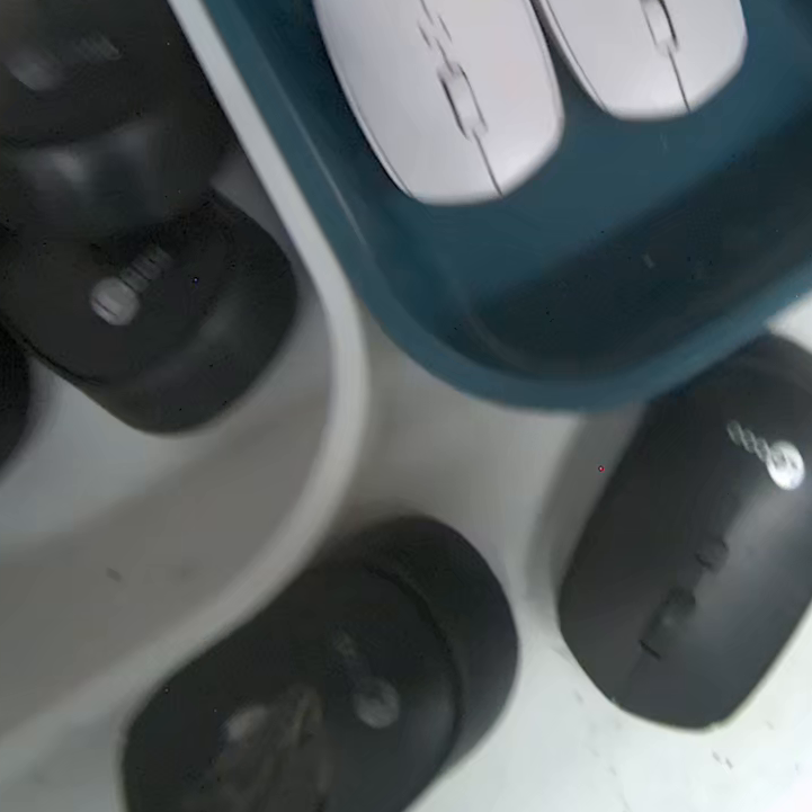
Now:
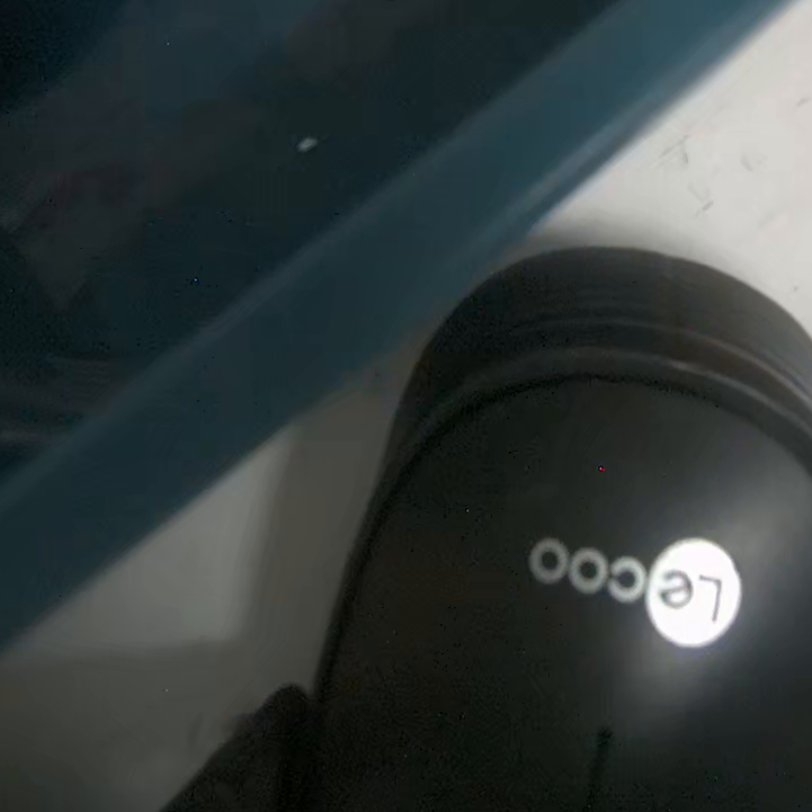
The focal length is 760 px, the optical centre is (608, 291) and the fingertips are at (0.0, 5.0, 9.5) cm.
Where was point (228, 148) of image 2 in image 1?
[610, 259]
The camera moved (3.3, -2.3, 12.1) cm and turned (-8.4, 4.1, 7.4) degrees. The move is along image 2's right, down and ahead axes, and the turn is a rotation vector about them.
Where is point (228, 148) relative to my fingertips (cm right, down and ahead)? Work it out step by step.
Same point in image 1: (610, 259)
Lens distortion: small
Corrected for the turn = (610, 259) rotated by (8.4, -4.1, -7.4) degrees = (544, 149)
Parallax in x = 544 - 228 = 316 px
Pixels from centre = 544 - 608 = -64 px
Depth = (focal length · move right - pixels from centre · move ahead) / parallax = (760 · 3.3 - (-64) · 12.1) / 316 = (2508 - (-774.4)) / 316 = 3282.4 / 316 = 10.4 cm
Right of the camera ≈ -5.2 cm
Down from the camera ≈ -1.8 cm
From the fingertips = (right, down, depth) - fingertips = (-5.2, -1.8, 10.4) - (0.0, 5.0, 9.5) = (-5.2, -6.8, 0.9) cm
Between the fingers? no
